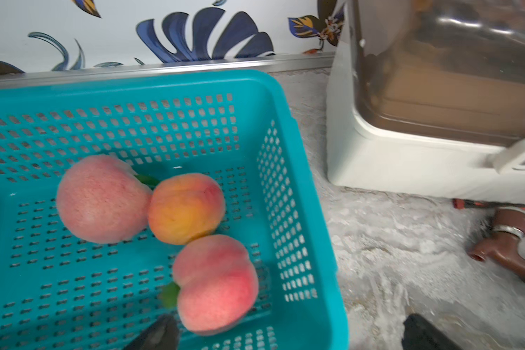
<question>Looking through the back of a transparency of this image, is the orange-red peach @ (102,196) on the left or right of the brown tap?</question>
<answer>Right</answer>
<question>Suppose the brown tap is to be moved into the orange-red peach's column of the photo. Is the needed shift toward the left?</question>
<answer>Yes</answer>
